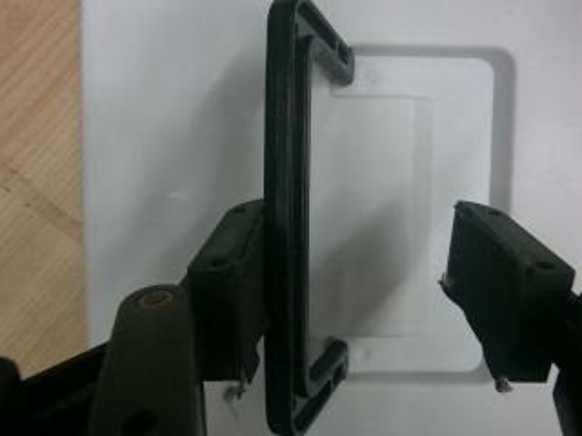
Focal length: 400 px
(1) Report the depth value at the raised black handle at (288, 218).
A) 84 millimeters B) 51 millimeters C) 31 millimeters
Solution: A
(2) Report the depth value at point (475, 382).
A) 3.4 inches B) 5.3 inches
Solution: B
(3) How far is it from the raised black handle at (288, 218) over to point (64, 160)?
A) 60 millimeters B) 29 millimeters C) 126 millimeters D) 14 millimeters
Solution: C
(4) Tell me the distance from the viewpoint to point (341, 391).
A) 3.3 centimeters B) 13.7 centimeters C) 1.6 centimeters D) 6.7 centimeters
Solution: B
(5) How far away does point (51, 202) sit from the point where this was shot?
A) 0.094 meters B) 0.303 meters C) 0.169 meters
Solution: C
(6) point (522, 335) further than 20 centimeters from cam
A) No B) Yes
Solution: A
